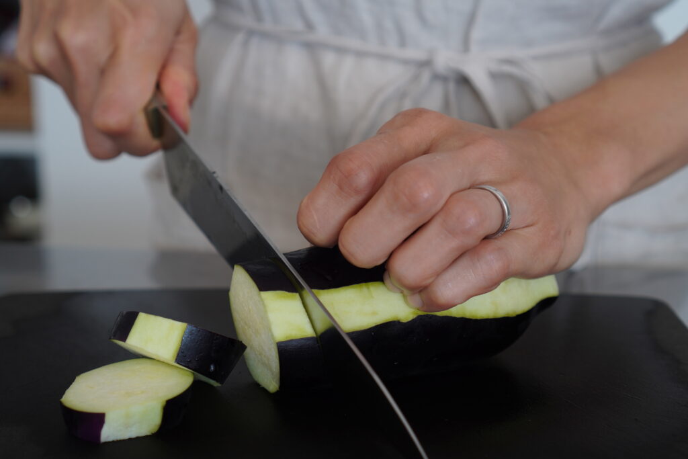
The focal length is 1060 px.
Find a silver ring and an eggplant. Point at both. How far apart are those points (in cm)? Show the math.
Silver ring: pixel (504, 209), depth ≈ 41.6 cm
Eggplant: pixel (367, 321), depth ≈ 43.6 cm
Offset across the image ≈ 7.0 cm
Depth offset = 43.6 - 41.6 = 2.0 cm
Total distance = sqrt(offset across the image^2 + depth offset^2) = sqrt(7.0^2 + 2.0^2) = 7.3 cm
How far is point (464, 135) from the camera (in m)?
0.435
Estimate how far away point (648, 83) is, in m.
0.516
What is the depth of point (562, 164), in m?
0.462
